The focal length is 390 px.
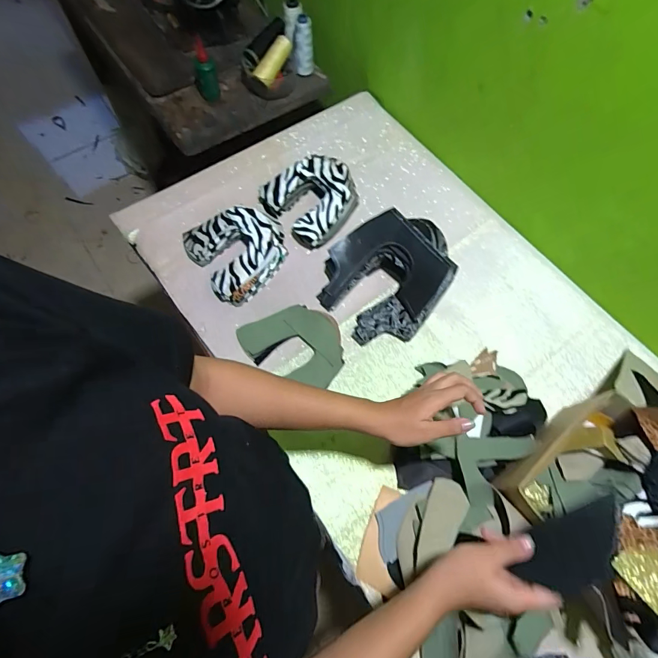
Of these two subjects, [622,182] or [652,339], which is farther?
[652,339]

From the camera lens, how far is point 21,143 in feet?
5.553

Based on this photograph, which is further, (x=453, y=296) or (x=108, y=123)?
(x=108, y=123)

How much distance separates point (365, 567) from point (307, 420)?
25.1 centimetres

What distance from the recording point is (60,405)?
7.45 inches

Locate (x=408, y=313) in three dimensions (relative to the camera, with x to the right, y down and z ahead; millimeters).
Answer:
(130, -26, 637)

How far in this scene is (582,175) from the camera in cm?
61.2

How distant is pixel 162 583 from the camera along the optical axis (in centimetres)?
18.9

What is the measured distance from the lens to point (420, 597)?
37.5 cm

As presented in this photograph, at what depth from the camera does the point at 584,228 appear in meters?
0.650

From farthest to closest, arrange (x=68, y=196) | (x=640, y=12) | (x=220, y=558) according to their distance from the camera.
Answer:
(x=68, y=196)
(x=640, y=12)
(x=220, y=558)

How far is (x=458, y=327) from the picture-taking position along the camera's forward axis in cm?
66.8

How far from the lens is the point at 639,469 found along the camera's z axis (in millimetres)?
495

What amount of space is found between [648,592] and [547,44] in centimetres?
69.8

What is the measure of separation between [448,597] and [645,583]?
10.27 inches

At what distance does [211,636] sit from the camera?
193 mm

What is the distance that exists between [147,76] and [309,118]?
358 millimetres

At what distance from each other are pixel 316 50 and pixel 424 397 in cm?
94.4

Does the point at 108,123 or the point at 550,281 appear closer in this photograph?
the point at 550,281

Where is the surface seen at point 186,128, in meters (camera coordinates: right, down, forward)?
(-0.303, -0.426, 0.824)

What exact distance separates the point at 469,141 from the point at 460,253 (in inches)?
8.31

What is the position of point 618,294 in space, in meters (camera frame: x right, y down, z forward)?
(0.492, -0.059, 0.661)

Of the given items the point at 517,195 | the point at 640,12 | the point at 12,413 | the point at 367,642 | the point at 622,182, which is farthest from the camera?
the point at 517,195
